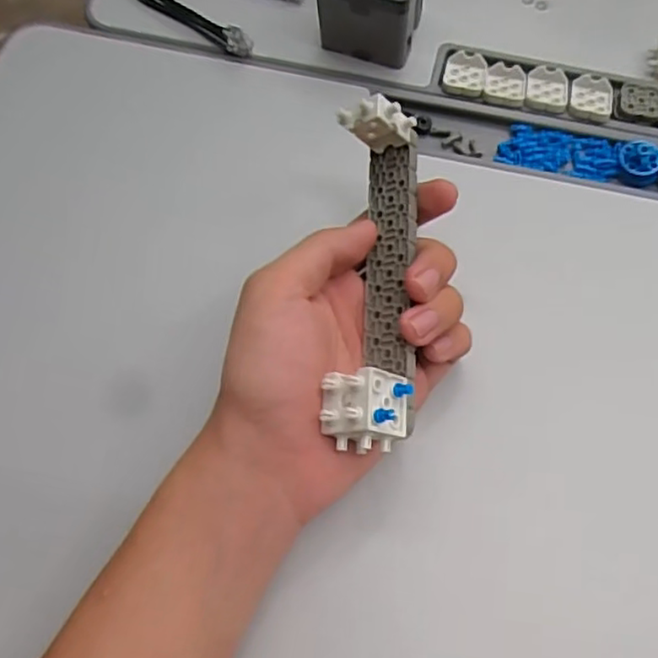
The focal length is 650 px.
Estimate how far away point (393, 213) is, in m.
0.27
